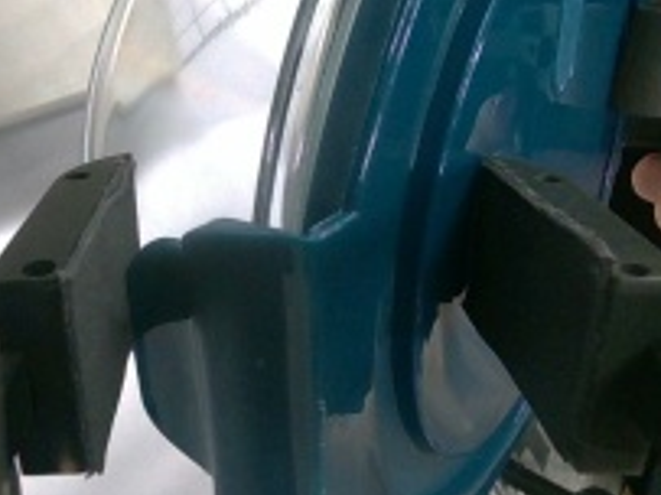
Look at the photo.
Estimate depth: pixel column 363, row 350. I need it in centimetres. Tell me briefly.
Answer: Estimated at 9.6cm.
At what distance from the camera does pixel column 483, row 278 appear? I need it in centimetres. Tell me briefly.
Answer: Looks like 11.0cm.
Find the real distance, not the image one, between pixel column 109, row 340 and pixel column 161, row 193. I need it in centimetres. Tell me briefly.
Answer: Around 4.9cm.
